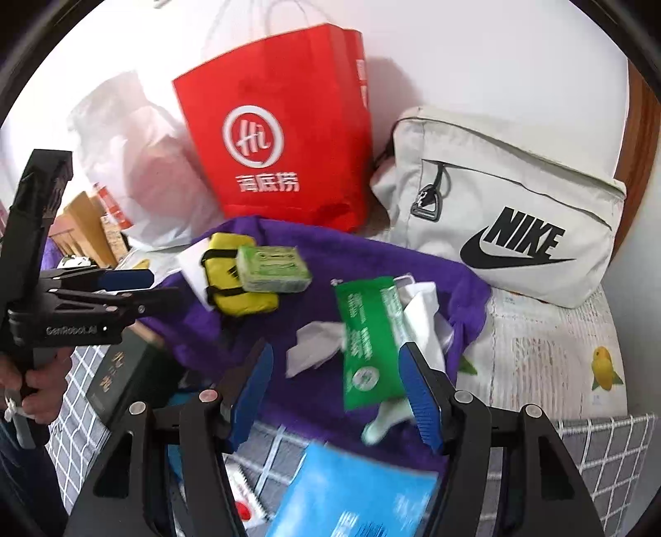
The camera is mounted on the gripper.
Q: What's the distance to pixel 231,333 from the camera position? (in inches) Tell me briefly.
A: Depth: 10.3 inches.
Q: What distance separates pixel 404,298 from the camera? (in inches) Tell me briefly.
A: Estimated at 8.7 inches.
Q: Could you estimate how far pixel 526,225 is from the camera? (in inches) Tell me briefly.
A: About 8.0 inches.
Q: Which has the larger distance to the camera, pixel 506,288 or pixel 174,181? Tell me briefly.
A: The farther one is pixel 174,181.
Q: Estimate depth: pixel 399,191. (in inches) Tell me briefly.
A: Looks like 10.9 inches.
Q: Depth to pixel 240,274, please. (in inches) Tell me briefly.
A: 9.9 inches or so.
